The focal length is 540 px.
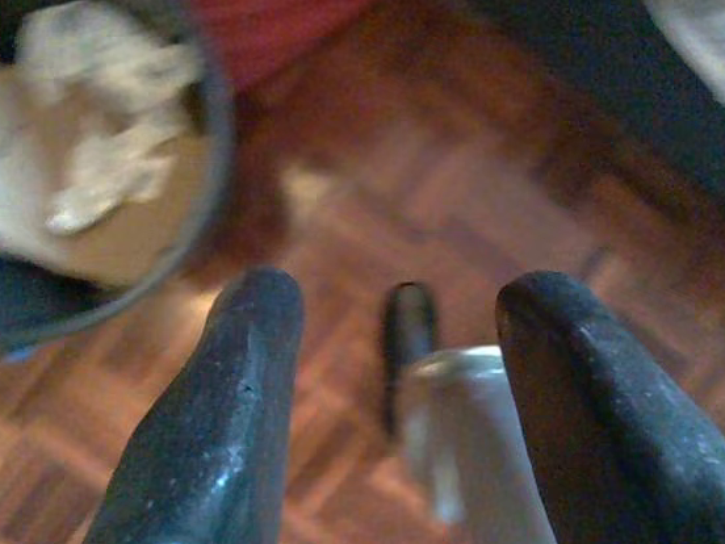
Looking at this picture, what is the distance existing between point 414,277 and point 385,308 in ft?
0.17

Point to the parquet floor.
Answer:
(491,163)

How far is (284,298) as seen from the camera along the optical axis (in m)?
0.09

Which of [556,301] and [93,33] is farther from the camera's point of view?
[93,33]

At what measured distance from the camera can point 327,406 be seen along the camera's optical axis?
0.65 m

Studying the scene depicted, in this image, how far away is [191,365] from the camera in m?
0.07

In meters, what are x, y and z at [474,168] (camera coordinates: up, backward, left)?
(0.128, -0.657, -0.139)

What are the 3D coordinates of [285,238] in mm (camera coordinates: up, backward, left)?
(40, -643, 94)

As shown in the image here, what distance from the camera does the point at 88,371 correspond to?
62.8 centimetres

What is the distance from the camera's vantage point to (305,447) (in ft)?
2.12

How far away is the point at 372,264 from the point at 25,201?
1.200 feet

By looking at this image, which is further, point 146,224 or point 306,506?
point 306,506

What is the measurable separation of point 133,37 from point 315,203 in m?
0.28

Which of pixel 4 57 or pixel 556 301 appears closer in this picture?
pixel 556 301

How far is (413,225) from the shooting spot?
653 mm

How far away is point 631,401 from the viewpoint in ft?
0.20

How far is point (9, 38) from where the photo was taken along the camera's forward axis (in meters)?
0.43

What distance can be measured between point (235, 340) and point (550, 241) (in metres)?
0.65

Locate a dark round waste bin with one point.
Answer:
(209, 112)
